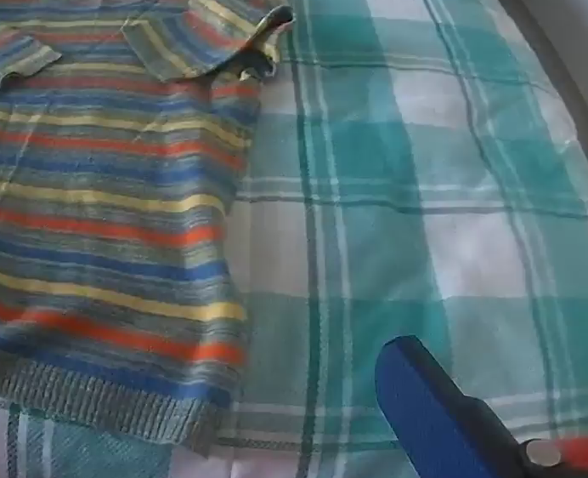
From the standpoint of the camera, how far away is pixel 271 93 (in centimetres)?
45.5

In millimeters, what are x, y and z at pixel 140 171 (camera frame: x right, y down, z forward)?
(-112, -49, 372)

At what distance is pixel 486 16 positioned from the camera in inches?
23.29

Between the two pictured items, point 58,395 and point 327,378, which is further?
point 327,378

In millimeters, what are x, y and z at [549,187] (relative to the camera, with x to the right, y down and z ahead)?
(236, -40, 437)

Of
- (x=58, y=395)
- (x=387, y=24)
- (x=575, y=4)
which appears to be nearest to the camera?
(x=58, y=395)

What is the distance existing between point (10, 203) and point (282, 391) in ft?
0.746

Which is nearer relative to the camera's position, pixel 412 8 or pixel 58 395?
pixel 58 395

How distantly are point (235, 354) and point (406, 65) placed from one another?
345mm

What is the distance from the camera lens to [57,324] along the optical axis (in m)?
0.291

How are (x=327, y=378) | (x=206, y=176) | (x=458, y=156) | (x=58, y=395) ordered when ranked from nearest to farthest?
(x=58, y=395) < (x=327, y=378) < (x=206, y=176) < (x=458, y=156)

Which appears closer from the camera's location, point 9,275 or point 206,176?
point 9,275

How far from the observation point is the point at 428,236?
38.6cm

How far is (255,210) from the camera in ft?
1.223

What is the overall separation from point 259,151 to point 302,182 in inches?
1.74

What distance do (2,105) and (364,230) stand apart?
0.318 m

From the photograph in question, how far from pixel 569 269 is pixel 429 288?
13.6 cm

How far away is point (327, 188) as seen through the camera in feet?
1.303

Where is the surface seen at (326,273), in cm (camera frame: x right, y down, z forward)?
(2.2, 2.3, 35.2)

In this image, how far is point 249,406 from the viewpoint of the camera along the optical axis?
294mm

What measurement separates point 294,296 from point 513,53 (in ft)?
1.377

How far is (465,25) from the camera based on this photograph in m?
0.566

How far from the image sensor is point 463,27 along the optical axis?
561 millimetres
